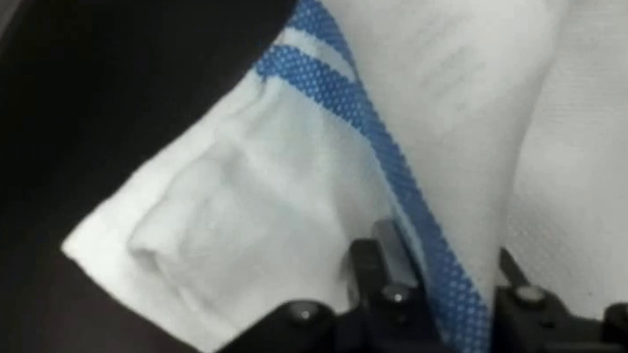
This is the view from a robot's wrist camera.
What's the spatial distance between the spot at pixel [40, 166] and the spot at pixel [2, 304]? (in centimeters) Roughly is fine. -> around 4 cm
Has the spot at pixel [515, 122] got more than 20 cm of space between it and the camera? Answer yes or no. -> no
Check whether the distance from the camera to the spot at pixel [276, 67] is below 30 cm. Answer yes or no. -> yes
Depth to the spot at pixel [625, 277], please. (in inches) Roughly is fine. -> around 7 in
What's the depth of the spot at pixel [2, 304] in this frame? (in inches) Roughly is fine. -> around 7 in
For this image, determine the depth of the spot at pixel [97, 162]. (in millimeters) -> around 186 mm
